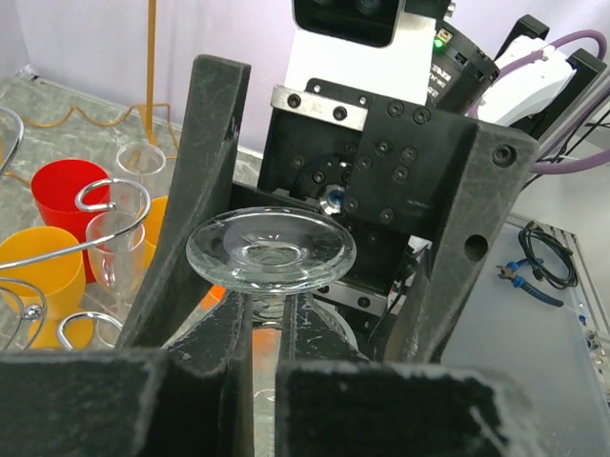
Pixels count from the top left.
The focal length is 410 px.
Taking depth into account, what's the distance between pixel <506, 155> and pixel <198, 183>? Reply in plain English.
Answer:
It's about 106 mm.
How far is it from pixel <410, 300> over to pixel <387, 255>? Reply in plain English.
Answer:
approx 38 mm
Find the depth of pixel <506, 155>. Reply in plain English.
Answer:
140 mm from the camera.
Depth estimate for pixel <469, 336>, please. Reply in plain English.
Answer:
Looks like 720 mm.
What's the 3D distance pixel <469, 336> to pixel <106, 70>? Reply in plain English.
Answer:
~860 mm
